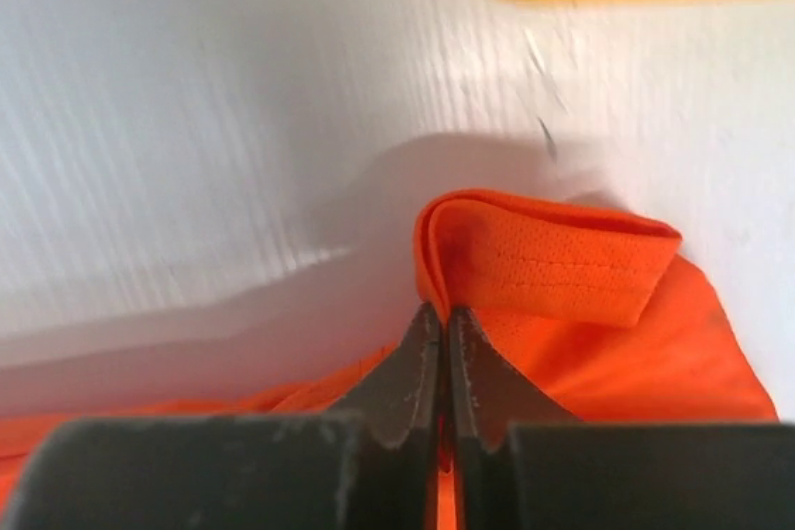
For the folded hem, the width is 36 mm.
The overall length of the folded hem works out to 80 mm.
